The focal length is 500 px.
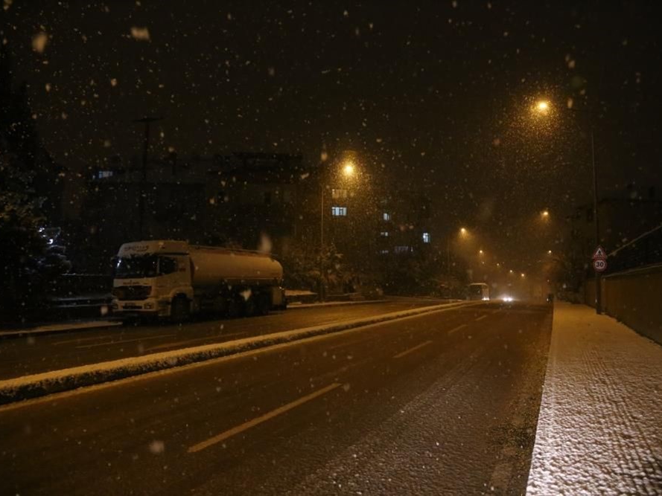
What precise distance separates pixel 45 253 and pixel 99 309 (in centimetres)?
432

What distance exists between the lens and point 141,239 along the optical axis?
27919 mm

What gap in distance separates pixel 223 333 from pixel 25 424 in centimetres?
1128

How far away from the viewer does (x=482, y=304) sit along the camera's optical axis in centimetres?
4230

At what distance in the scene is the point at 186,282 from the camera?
75.0 feet

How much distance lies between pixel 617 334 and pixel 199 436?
1362 cm

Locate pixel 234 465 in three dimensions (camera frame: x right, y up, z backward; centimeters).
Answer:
(-89, -202, -466)

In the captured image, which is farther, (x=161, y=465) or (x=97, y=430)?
(x=97, y=430)

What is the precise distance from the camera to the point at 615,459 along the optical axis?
4.43 meters

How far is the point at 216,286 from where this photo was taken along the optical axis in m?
24.6

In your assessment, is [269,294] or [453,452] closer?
[453,452]

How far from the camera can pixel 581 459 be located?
14.6 feet

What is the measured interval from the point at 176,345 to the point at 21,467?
935 cm

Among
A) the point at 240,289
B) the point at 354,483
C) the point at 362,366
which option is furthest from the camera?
the point at 240,289

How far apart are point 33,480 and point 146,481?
98 cm

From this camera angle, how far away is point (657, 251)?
12914 mm

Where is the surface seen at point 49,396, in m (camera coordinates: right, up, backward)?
(-4.30, -2.28, -7.73)

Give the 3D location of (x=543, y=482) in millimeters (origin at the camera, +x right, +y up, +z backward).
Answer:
(1699, -1878, -3977)

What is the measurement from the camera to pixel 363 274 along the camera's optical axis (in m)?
58.6

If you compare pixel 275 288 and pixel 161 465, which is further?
pixel 275 288

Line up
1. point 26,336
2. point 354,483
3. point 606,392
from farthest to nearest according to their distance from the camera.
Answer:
point 26,336, point 606,392, point 354,483

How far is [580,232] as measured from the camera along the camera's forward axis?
64.4 meters

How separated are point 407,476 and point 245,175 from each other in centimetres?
5585
